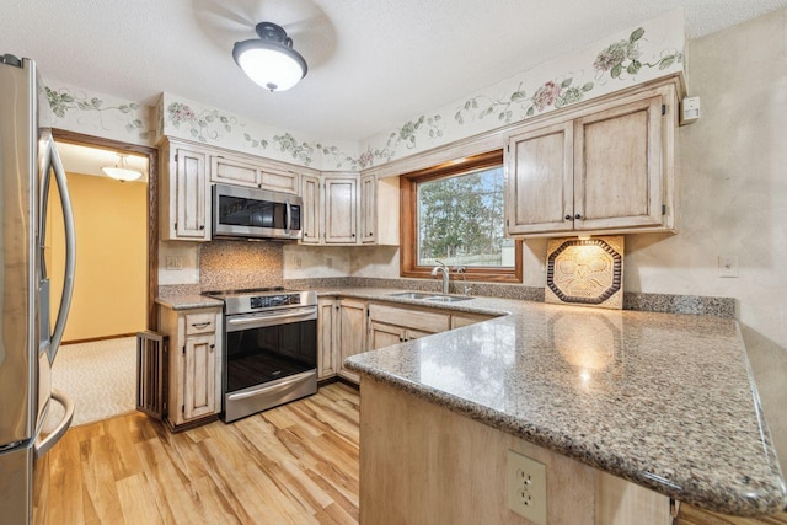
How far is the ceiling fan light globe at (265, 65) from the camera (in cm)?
177.4
